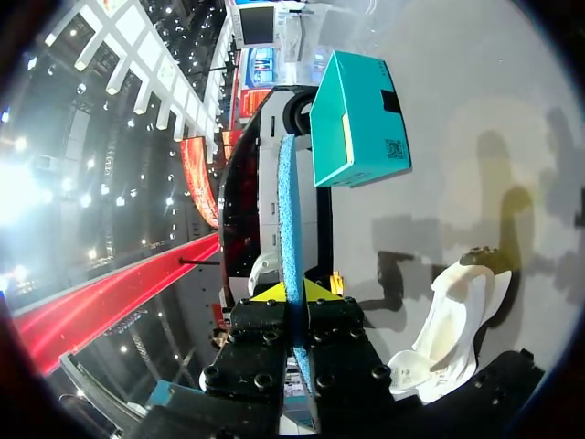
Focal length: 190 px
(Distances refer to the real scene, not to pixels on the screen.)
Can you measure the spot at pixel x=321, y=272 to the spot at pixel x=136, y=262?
18.5 ft

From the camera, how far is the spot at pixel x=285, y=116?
8.5 ft

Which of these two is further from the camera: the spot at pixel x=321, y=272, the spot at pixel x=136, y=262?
the spot at pixel x=136, y=262

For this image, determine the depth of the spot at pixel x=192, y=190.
21.6 ft

